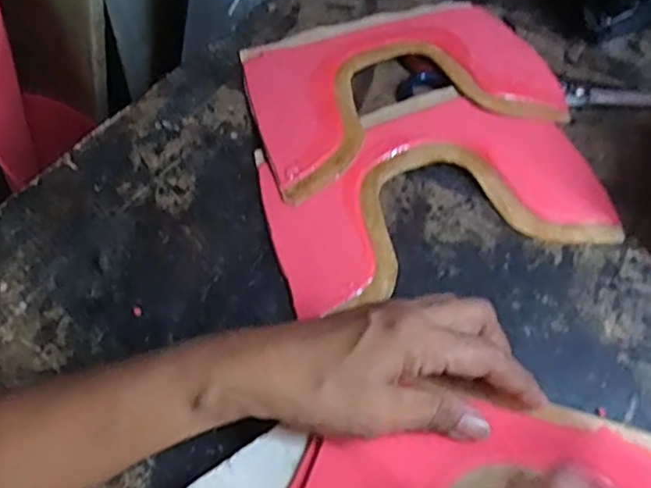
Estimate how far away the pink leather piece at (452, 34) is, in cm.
44.4
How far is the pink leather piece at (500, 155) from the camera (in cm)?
40.7
